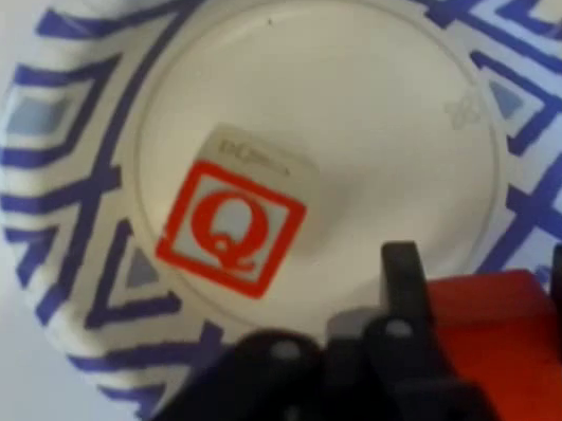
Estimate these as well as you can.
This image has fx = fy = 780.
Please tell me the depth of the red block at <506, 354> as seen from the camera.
0.151m.

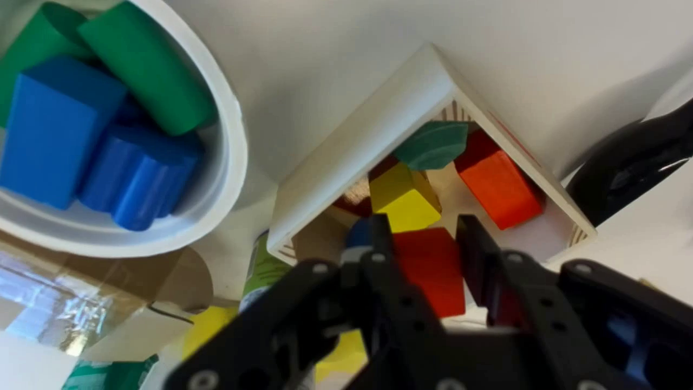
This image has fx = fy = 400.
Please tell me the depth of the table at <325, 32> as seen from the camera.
0.204m.

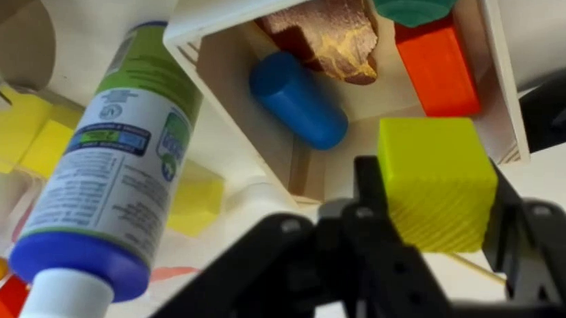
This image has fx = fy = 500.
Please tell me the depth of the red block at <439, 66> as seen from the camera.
0.228m.

